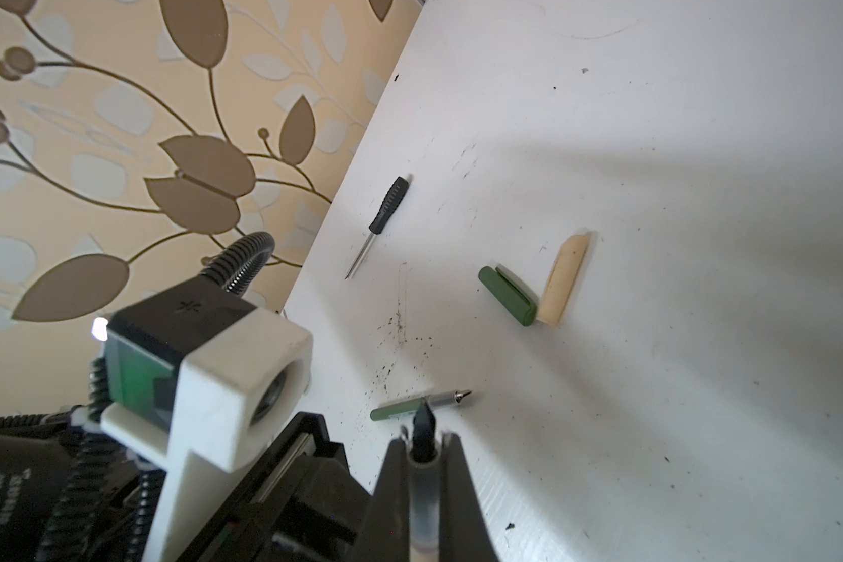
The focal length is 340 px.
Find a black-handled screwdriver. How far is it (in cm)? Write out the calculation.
Position in the image: (394, 198)
Edge pixels: (347, 278), (404, 179)
Apparent span = sqrt((404 - 347)**2 + (278 - 179)**2) = 114 px
Actual span ~ 14.5 cm
Depth = focal length * actual span / apparent span = 340 * 14.5 / 114 = 43.2 cm
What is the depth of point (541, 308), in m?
0.22
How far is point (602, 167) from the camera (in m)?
0.23
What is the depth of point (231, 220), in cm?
59.9
